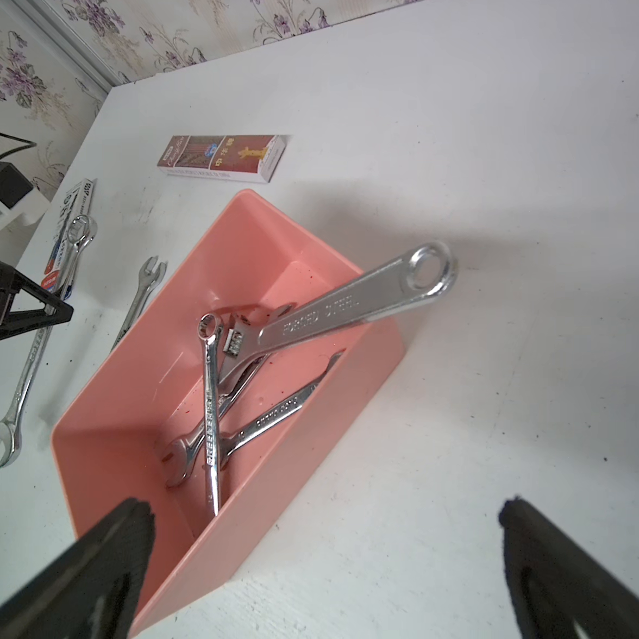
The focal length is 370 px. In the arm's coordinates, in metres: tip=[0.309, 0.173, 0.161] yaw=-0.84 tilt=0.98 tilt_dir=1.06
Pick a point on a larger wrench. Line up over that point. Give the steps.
Larger wrench: at (387, 291)
Where the gripper would land: (427, 507)
Gap right in the image ≈ 0.009 m (measured in the arm's xy plane; from this camera angle, the point appears left of the landing spot)
Gap up in the image ≈ 0.088 m
Image right, in the arm's axes = (cos(yaw), sin(yaw)) = (cos(-0.84), sin(-0.84)) = (0.667, -0.745)
Image up, in the arm's axes = (-sin(yaw), cos(yaw)) = (0.745, 0.667)
Move = gap right × image right + gap up × image up = 0.009 × (0.667, -0.745) + 0.088 × (0.745, 0.667) = (0.072, 0.052) m
Target = tip + move = (0.309, 0.173) + (0.072, 0.052) = (0.381, 0.225) m
Length of the move = √(0.072² + 0.052²) = 0.089 m
Lined up to begin with (within 0.02 m)? 0.089 ≥ 0.02, so no
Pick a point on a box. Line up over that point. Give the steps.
Box: at (220, 157)
Where the gripper would land: (427, 507)
Gap right in the image ≈ -0.196 m
Gap up in the image ≈ 0.341 m
Image right, in the arm's axes = (cos(yaw), sin(yaw)) = (cos(-0.84), sin(-0.84)) = (0.667, -0.745)
Image up, in the arm's axes = (-sin(yaw), cos(yaw)) = (0.745, 0.667)
Move = gap right × image right + gap up × image up = -0.196 × (0.667, -0.745) + 0.341 × (0.745, 0.667) = (0.123, 0.373) m
Target = tip + move = (0.309, 0.173) + (0.123, 0.373) = (0.432, 0.546) m
Length of the move = √(0.123² + 0.373²) = 0.393 m
Lined up to begin with (within 0.02 m)? 0.393 ≥ 0.02, so no
